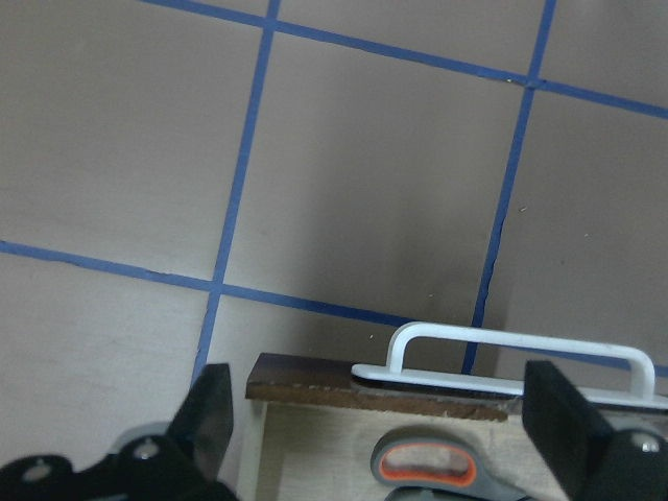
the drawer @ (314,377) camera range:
0.27 meters
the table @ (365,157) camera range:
0.44 meters
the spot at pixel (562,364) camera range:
0.46 meters
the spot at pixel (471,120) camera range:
0.45 meters
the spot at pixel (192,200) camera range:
0.43 meters
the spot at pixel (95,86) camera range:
0.43 meters
